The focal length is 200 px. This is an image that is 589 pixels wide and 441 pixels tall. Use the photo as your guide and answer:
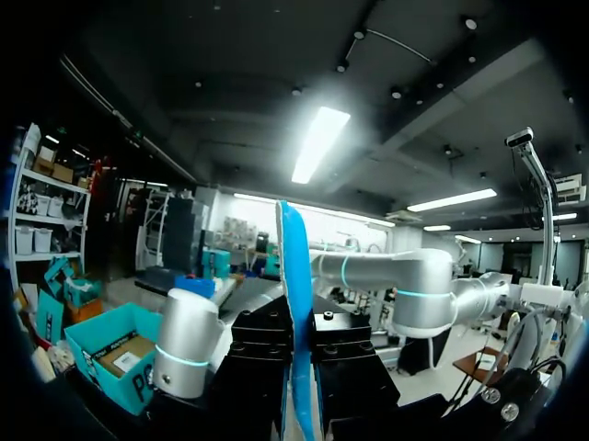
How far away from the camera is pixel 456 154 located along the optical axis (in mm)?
2243

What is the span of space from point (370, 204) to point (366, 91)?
3.45 metres

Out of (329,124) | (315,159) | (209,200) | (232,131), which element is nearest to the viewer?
(329,124)

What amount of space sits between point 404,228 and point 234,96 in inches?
210.26

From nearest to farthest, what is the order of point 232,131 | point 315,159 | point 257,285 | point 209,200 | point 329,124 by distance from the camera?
point 329,124 → point 257,285 → point 315,159 → point 232,131 → point 209,200

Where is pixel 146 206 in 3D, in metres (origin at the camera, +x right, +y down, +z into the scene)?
(-3.260, -0.423, 3.164)

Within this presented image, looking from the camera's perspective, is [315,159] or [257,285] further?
[315,159]

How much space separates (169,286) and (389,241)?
5.24 metres

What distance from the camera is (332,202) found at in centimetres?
475.3

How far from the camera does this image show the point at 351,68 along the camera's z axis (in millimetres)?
1454

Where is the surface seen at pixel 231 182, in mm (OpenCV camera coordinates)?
(-1734, -1103, 4598)

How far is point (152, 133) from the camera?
2.34 meters

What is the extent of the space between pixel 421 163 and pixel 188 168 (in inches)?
182.31

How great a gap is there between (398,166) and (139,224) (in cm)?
522.3

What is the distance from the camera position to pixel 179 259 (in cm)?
161.3

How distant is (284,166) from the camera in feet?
12.96

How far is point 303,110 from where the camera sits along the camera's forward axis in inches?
90.59

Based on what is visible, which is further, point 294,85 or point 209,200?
point 209,200

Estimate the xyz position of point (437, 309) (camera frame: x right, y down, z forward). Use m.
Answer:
(0.272, 0.165, 0.289)

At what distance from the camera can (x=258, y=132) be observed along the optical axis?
113.30 inches

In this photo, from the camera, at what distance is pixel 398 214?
462.4 cm

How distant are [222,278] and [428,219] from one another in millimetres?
5566
